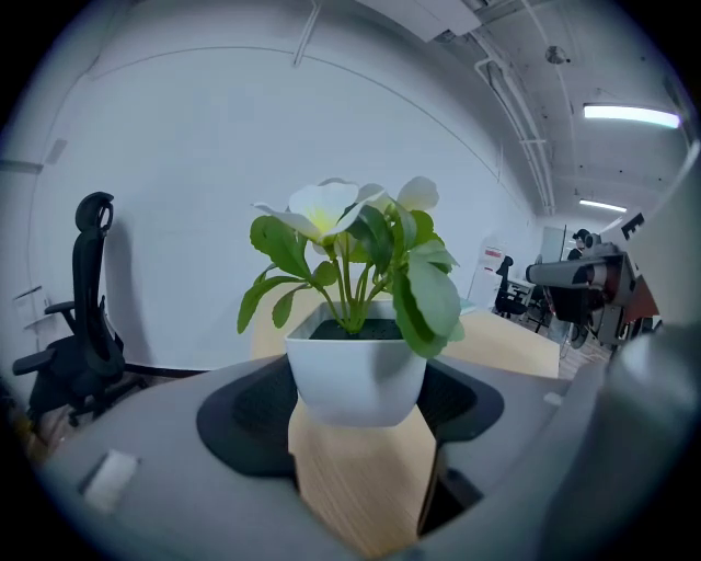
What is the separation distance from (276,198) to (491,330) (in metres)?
1.080

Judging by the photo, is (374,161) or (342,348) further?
(374,161)

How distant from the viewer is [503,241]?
147.6 cm

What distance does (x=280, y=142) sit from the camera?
62.9cm

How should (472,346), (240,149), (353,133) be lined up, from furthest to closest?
(353,133)
(240,149)
(472,346)

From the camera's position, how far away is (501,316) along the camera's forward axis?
2008mm

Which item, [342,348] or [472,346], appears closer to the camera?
[342,348]

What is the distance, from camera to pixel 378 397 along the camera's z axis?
0.223 ft

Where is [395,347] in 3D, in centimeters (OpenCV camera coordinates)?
(1.8, 2.8, 6.2)

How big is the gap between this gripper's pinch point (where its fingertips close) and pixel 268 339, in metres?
0.315

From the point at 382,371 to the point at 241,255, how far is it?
0.862 meters

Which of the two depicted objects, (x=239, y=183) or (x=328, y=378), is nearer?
(x=328, y=378)

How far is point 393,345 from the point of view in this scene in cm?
6.2

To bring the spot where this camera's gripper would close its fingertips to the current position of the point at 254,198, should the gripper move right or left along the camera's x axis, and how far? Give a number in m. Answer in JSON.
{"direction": "left", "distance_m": 0.464}

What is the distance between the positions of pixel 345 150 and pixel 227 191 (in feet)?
2.089

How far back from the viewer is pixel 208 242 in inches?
24.63

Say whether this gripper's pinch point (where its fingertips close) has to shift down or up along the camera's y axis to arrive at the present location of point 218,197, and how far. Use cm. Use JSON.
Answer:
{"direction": "up", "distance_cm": 42.2}

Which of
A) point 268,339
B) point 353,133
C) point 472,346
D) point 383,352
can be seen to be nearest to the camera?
point 383,352

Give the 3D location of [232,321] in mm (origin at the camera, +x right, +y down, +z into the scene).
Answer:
(-650, 237, 771)

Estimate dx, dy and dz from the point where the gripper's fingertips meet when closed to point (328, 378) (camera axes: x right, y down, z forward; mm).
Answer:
(-19, -8, -42)

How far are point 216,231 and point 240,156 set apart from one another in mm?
372

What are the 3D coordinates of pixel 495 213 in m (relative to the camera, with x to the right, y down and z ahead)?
(1.870, -0.850, 1.671)

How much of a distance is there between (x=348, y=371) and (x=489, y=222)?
94.93 inches

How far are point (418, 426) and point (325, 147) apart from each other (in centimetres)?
107.8

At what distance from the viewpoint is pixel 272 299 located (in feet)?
1.750

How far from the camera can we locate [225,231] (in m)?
0.648

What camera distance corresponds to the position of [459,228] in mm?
1370
